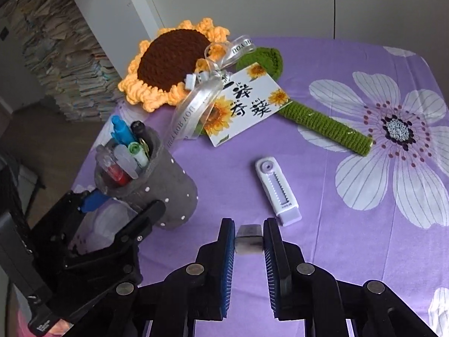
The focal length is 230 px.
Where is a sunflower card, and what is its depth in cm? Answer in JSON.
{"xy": [250, 97], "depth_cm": 28.9}
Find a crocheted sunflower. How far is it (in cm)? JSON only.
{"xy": [157, 73], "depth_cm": 31.8}
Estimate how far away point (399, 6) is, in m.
0.405
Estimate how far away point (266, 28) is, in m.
0.588
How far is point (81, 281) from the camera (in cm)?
12.3
